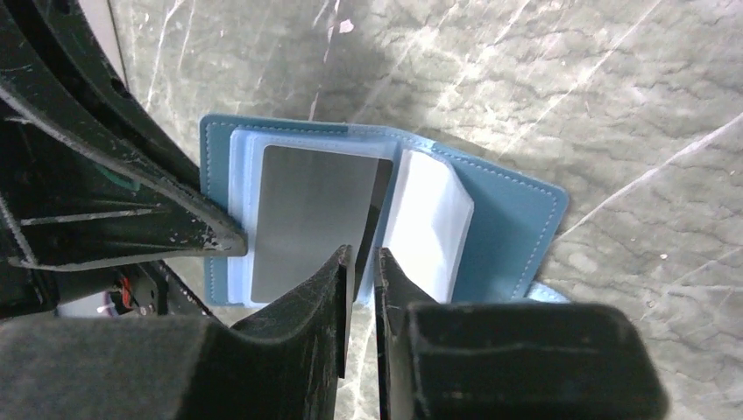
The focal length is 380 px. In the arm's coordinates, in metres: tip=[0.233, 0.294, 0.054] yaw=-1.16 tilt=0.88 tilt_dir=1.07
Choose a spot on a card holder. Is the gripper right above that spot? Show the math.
Card holder: at (468, 216)
Going straight down, the gripper lands at: (406, 237)
Gap right in the image ≈ 0.033 m
Gap up in the image ≈ 0.015 m
Image right, in the arm's axes = (cos(yaw), sin(yaw)) = (cos(-1.16), sin(-1.16)) = (0.399, -0.917)
Image up, in the arm's axes = (-sin(yaw), cos(yaw)) = (0.917, 0.399)
Move = gap right × image right + gap up × image up = 0.033 × (0.399, -0.917) + 0.015 × (0.917, 0.399) = (0.027, -0.024) m
New position = tip + move = (0.233, 0.294) + (0.027, -0.024) = (0.260, 0.270) m
Distance to move = √(0.027² + (-0.024)²) = 0.036 m
Lined up (within 0.02 m)? 0.036 ≥ 0.02, so no
